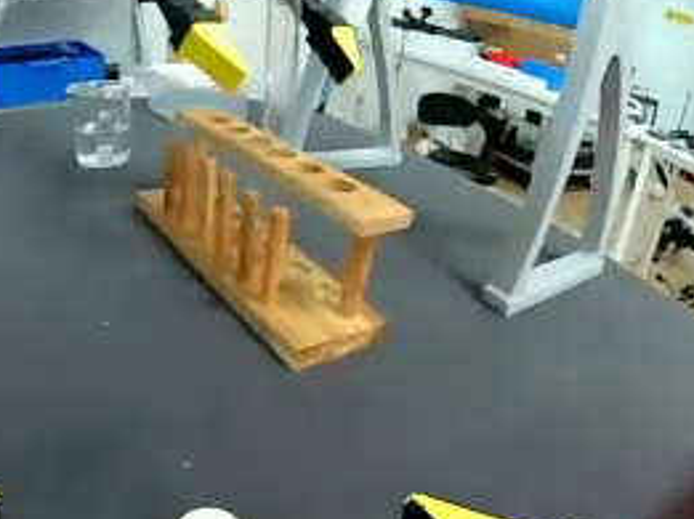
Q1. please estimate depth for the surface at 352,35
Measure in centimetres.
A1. 36

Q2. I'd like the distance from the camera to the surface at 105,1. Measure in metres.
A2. 2.11

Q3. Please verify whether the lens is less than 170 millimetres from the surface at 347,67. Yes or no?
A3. No

